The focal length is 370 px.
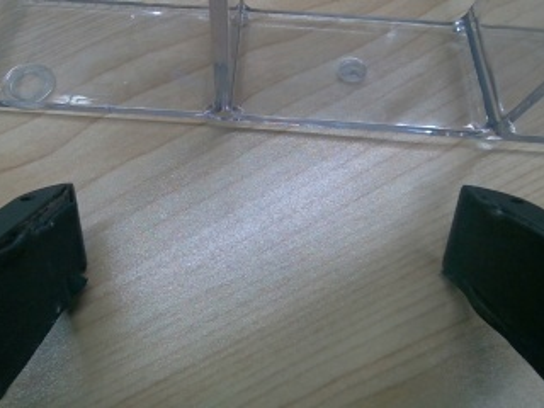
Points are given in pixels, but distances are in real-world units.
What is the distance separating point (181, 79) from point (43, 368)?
0.090m

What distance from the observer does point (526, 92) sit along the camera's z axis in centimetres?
12.7

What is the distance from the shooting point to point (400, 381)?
89 millimetres

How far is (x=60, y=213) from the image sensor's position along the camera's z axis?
0.232 feet

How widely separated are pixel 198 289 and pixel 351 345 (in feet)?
0.130

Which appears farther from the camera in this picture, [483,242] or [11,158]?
[11,158]

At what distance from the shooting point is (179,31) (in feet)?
0.410

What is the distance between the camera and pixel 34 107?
0.355 feet

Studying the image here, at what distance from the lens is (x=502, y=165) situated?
11.5 cm

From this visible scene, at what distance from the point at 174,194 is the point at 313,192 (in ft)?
0.128

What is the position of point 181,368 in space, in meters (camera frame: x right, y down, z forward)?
(-0.021, 0.038, 0.085)

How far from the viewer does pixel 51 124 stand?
10.6cm

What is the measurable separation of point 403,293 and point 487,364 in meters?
0.024

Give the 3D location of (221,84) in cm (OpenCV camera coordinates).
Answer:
(-1.6, -3.9, 11.7)

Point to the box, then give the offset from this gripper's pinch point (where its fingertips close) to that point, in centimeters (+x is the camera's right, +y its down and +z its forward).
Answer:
(238, 109), offset (-0.6, -2.5, 0.7)

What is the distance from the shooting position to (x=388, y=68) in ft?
0.413

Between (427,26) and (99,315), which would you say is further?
(427,26)

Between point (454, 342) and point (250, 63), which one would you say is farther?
point (250, 63)
